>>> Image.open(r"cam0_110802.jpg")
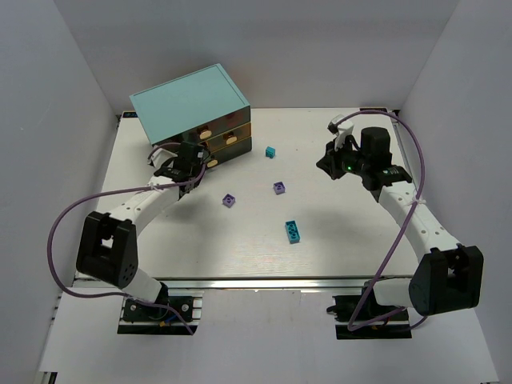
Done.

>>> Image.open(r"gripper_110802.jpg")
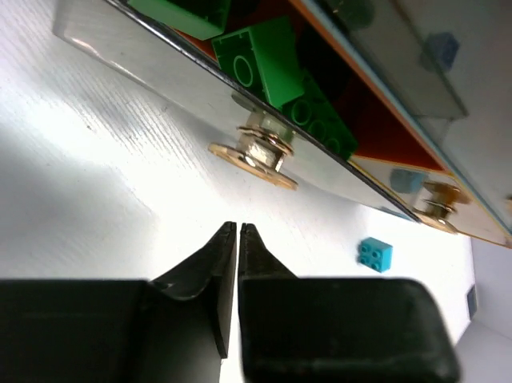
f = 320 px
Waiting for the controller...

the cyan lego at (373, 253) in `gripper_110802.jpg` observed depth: 15.0 inches
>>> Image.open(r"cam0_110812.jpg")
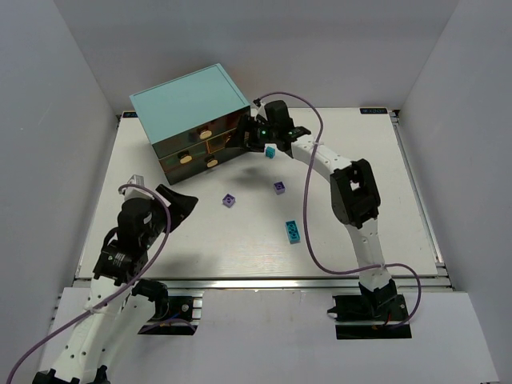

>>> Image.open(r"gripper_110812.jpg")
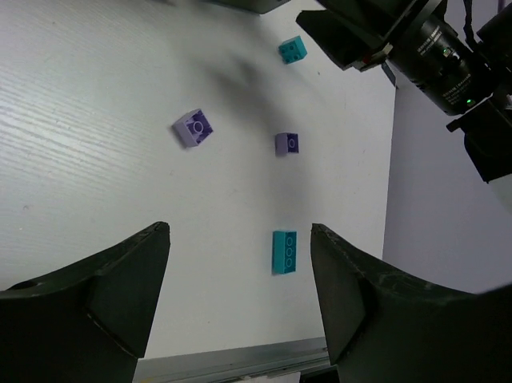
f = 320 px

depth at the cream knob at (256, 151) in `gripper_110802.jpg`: 4.9 inches
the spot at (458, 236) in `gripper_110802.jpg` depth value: 22.2 inches
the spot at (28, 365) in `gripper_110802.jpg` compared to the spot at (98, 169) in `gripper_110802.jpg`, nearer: the spot at (28, 365) in `gripper_110802.jpg`
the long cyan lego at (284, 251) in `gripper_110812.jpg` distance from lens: 18.6 inches
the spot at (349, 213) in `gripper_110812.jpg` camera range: 26.3 inches
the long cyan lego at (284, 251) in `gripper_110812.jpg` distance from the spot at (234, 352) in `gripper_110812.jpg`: 6.1 inches
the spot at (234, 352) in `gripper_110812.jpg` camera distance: 16.7 inches
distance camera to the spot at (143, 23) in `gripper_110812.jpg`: 13.1 inches
